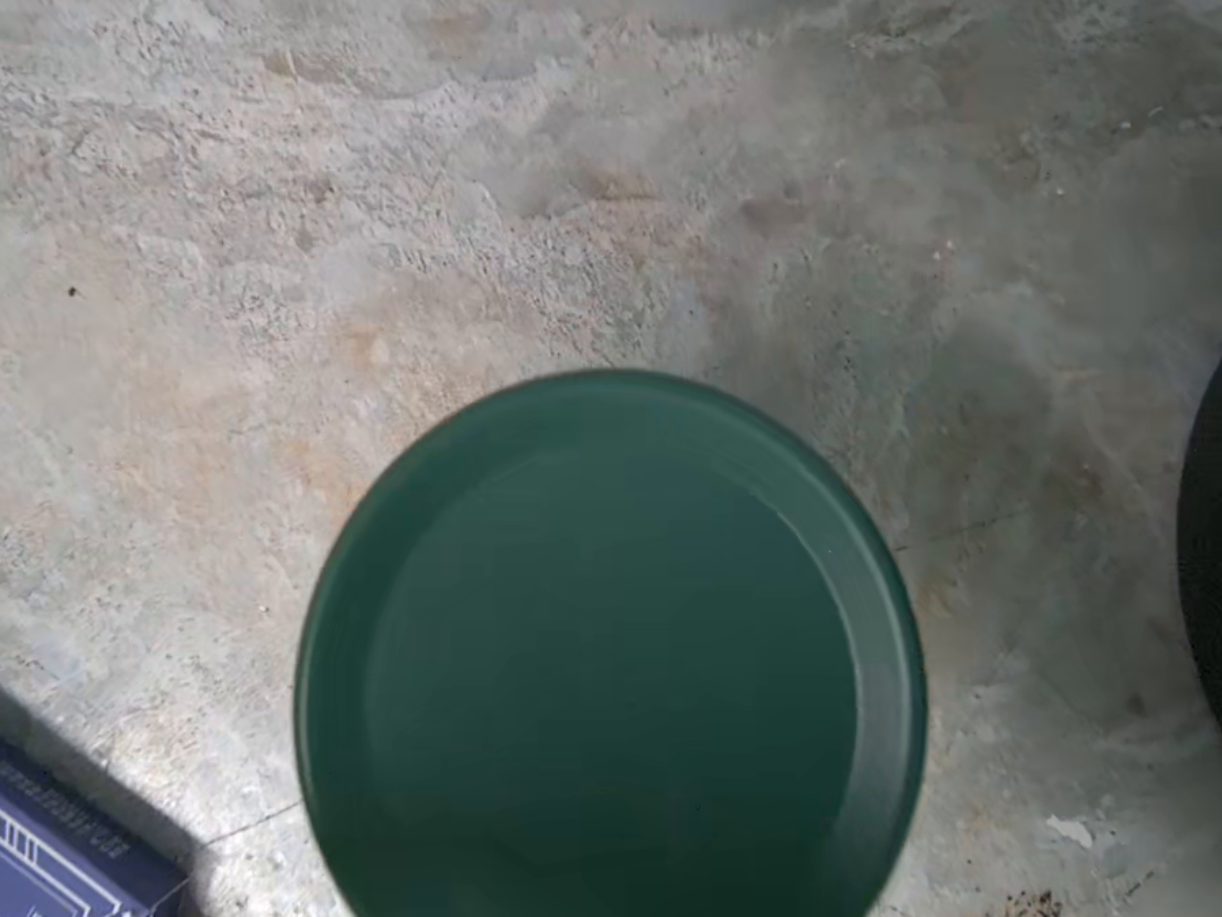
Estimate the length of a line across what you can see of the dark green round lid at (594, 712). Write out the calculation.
Real size: about 8.7 cm
Opposite edges: (297, 712), (924, 712)
Size in the image = 924 - 297 = 627 px
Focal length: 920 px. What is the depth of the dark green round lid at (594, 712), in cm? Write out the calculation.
Distance from the camera = focal length * real size / size in the image = 920 * 8.7 / 627 = 12.8 cm
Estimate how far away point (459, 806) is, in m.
0.130
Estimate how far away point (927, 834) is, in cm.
22.2
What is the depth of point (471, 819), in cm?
13.0
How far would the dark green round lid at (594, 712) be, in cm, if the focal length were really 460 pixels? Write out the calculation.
Distance from the camera = focal length * real size / size in the image = 460 * 8.7 / 627 = 6.4 cm
